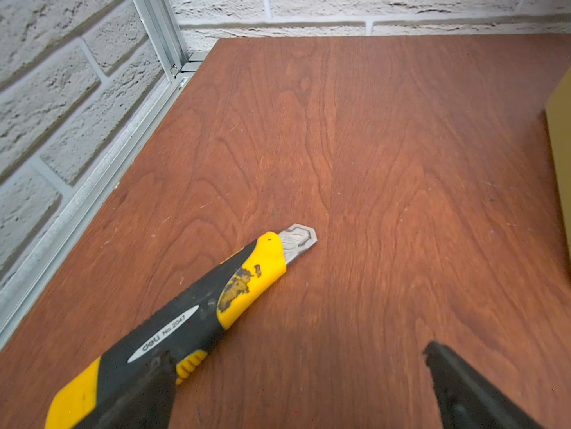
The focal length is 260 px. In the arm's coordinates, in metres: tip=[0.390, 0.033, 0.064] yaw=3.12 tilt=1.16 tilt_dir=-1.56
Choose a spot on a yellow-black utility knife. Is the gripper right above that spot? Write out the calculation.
Yellow-black utility knife: at (187, 327)
Where the gripper would land: (312, 381)
Offset right in the image ≈ -0.064 m
Offset up in the image ≈ 0.021 m
Image right, in the arm's axes = (cos(yaw), sin(yaw)) = (cos(3.12), sin(3.12)) = (-1.000, 0.022)
Image up, in the arm's axes = (-sin(yaw), cos(yaw)) = (-0.022, -1.000)
Move = offset right × image right + offset up × image up = -0.064 × (-1.000, 0.022) + 0.021 × (-0.022, -1.000) = (0.064, -0.022) m
Goal = tip + move = (0.390, 0.033) + (0.064, -0.022) = (0.454, 0.011) m
Distance to move = √(0.064² + (-0.022)²) = 0.068 m
Lined up (within 0.02 m)? 0.068 ≥ 0.02, so no
